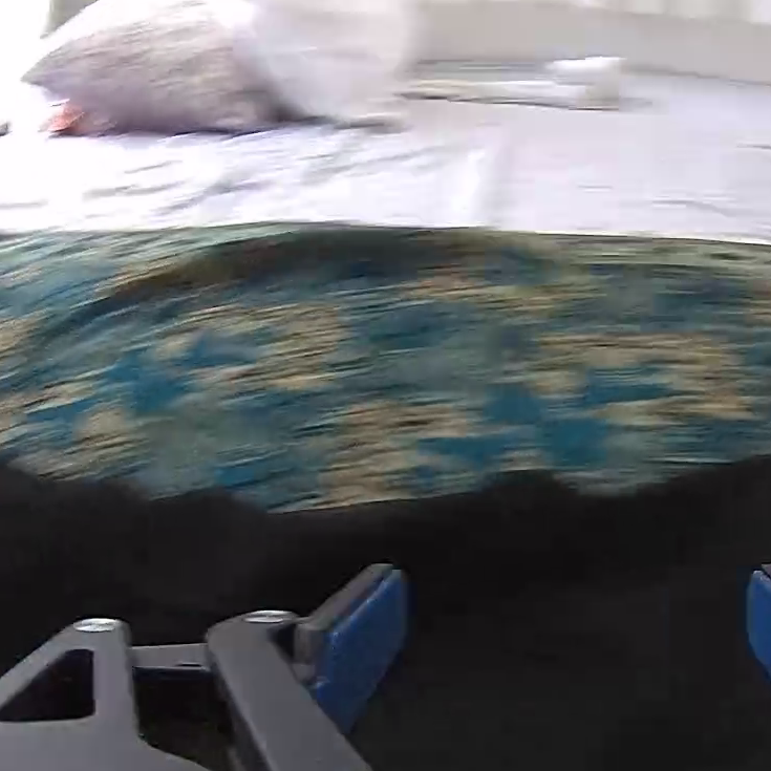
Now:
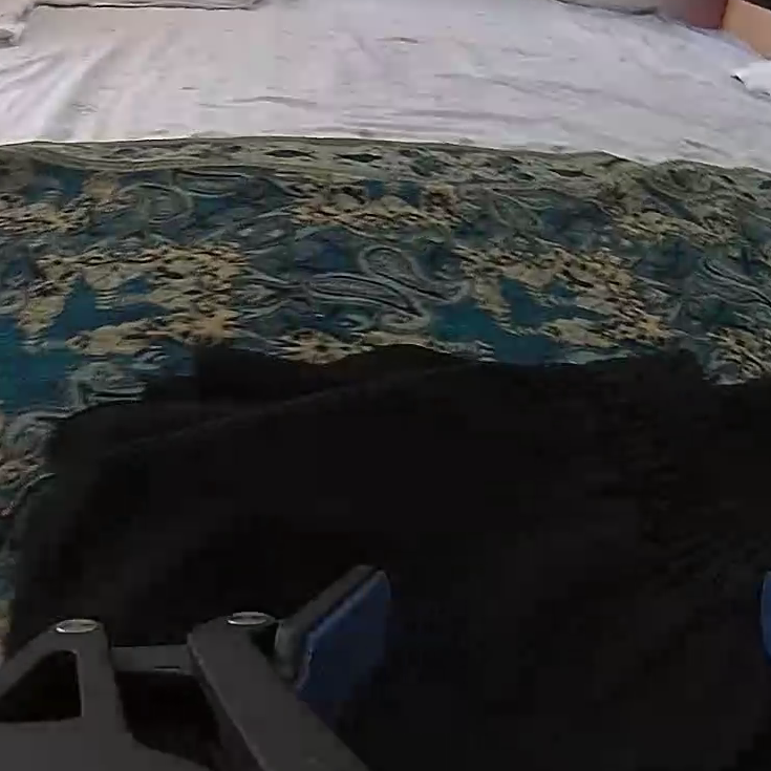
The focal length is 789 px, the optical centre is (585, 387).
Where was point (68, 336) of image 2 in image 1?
[586, 405]
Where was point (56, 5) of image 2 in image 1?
[417, 96]
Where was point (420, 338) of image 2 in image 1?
out of view
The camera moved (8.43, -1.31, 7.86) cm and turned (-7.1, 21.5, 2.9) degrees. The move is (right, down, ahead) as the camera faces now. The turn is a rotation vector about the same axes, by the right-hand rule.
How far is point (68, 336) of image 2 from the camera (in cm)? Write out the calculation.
Same point in image 1: (586, 405)
Lens distortion: too large to triangulate
Depth by eye ≈ 30.4 cm
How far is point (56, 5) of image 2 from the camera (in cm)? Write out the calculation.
Same point in image 1: (417, 96)
Lens distortion: too large to triangulate
Depth by eye ≈ 91.5 cm
